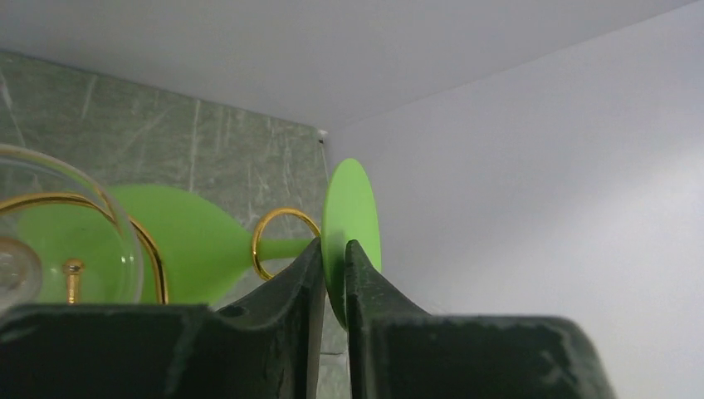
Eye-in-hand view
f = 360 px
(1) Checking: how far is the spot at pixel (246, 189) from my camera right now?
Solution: It's roughly 61.7 cm from the lens.
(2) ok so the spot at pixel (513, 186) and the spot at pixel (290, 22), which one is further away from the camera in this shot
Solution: The spot at pixel (513, 186), I'd say.
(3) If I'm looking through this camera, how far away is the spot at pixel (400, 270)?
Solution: I'd say 81.2 cm.
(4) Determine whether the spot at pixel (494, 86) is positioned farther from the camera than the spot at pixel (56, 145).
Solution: yes
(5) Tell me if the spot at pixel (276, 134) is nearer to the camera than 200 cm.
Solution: yes
